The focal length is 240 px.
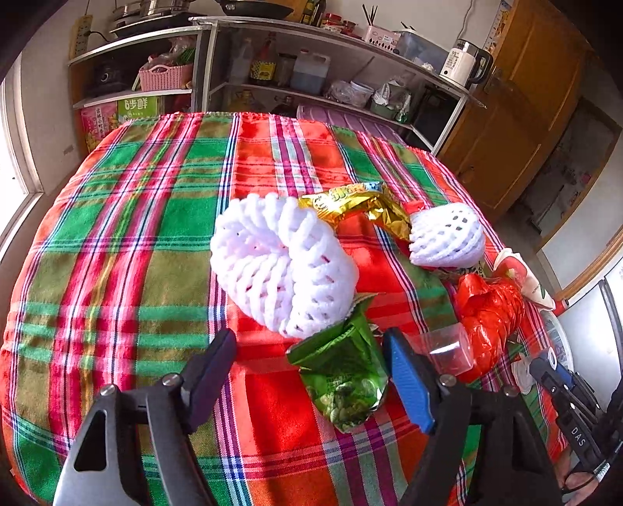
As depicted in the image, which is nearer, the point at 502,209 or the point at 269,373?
the point at 269,373

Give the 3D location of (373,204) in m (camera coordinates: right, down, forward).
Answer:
(0.044, -0.043, 0.153)

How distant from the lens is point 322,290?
95 millimetres

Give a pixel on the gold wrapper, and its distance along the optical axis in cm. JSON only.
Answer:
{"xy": [362, 202], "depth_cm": 15.4}

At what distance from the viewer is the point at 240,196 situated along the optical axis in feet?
0.606

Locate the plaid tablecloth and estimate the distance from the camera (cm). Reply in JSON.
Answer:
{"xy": [129, 249], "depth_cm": 13.0}

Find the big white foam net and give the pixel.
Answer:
(280, 265)

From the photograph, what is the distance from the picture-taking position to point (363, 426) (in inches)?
4.16

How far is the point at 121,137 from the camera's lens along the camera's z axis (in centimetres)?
20.2

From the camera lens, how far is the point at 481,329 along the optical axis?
11.3cm

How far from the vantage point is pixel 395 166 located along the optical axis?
1.026 ft

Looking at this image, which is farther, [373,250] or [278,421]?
[373,250]

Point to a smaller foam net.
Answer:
[448,234]

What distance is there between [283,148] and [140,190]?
15.8cm

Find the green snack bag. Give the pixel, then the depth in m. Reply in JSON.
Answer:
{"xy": [343, 374], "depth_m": 0.100}

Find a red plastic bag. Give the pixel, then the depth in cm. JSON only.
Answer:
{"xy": [491, 315], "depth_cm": 11.9}

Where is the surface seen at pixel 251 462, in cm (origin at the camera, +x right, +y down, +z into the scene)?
(-2.7, 9.2, 8.3)

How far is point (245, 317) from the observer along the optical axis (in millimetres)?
126

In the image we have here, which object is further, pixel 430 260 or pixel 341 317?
pixel 430 260

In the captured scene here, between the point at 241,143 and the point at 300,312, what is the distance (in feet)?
0.733

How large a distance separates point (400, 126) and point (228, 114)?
44.07 inches

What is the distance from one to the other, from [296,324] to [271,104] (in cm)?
125.0

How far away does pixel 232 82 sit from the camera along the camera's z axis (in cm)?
82.5
